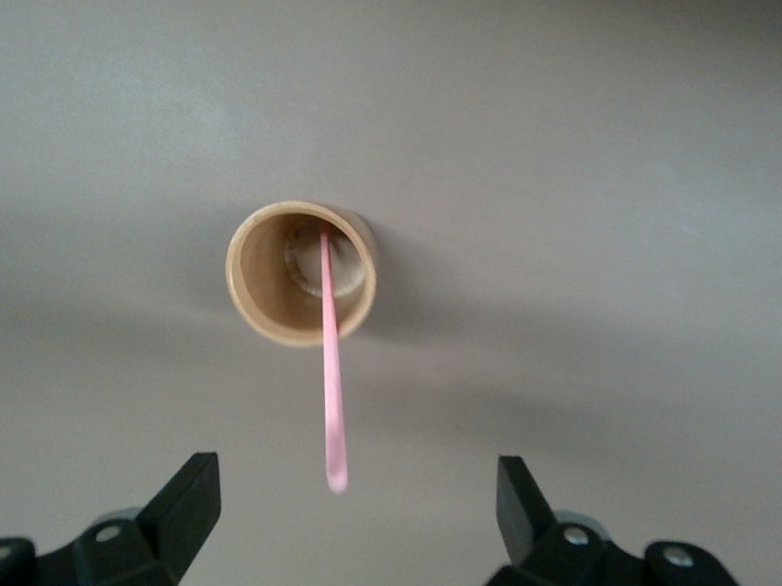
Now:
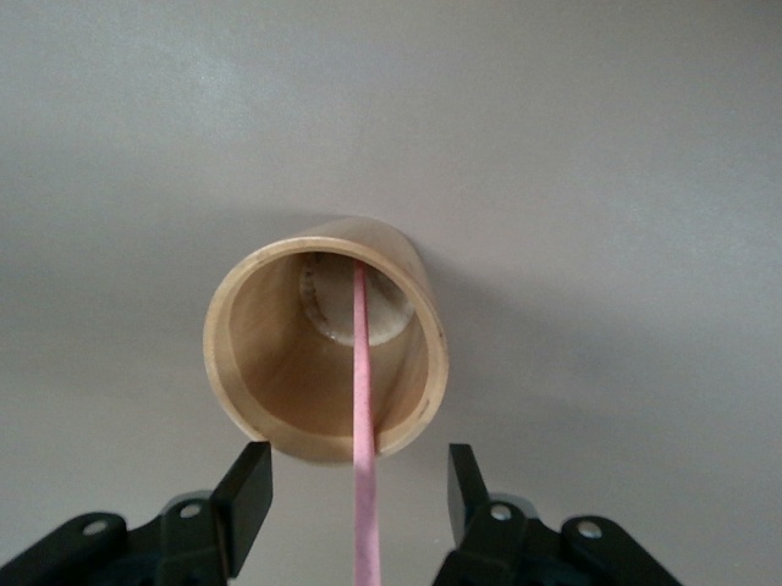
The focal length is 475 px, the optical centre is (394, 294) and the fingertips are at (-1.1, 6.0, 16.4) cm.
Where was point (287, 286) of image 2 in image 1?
[276, 253]
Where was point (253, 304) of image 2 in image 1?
[254, 257]
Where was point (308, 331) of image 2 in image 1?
[294, 289]
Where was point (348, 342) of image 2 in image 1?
[324, 295]
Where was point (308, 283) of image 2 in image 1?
[291, 255]
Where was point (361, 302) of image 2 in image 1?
[326, 257]
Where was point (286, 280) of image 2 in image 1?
[274, 248]
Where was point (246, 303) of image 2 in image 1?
[249, 253]
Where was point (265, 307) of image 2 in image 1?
[262, 263]
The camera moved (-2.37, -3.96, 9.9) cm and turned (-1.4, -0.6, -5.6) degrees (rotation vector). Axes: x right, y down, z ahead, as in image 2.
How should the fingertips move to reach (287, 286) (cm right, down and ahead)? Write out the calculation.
Match in image 1: (276, 253)
Lens distortion: small
Corrected for the turn = (276, 253) rotated by (1.4, 0.6, 5.6) degrees = (286, 230)
Parallax in y = 230 − 286 = -56 px
Pixels from centre = 230 − 294 = -64 px
Depth = (focal length × move down − pixels from centre × move ahead) ÷ parallax = (475 × (-3.96) − (-64) × 9.9) ÷ (-56) = (-1881 − (-633.6)) ÷ (-56) = -1247.4 ÷ (-56) = 22.3 cm
Right of the camera = (x − centre x) × depth ÷ focal length = (287 − 394) × 22.3 ÷ 475 = -5.0 cm
Down from the camera = (y − centre y) × depth ÷ focal length = (286 − 294) × 22.3 ÷ 475 = -0.4 cm
From the fingertips = (right, down, depth) − fingertips = (-5.0, -0.4, 22.3) − (-1.1, 6.0, 16.4) = (-3.9, -6.4, 5.9) cm
Would the fingertips close on that exact spot? no
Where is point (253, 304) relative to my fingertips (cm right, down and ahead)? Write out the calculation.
Match in image 1: (254, 257)
Lens distortion: small
Corrected for the turn = (254, 257) rotated by (1.4, 0.6, 5.6) degrees = (264, 232)
Parallax in y = 232 − 304 = -72 px
Pixels from centre = 232 − 294 = -62 px
Depth = (focal length × move down − pixels from centre × move ahead) ÷ parallax = (475 × (-3.96) − (-62) × 9.9) ÷ (-72) = (-1881 − (-613.8)) ÷ (-72) = -1267.2 ÷ (-72) = 17.6 cm
Right of the camera = (x − centre x) × depth ÷ focal length = (253 − 394) × 17.6 ÷ 475 = -5.2 cm
Down from the camera = (y − centre y) × depth ÷ focal length = (304 − 294) × 17.6 ÷ 475 = 0.4 cm
From the fingertips = (right, down, depth) − fingertips = (-5.2, 0.4, 17.6) − (-1.1, 6.0, 16.4) = (-4.1, -5.6, 1.2) cm
Would the fingertips close on that exact spot? no
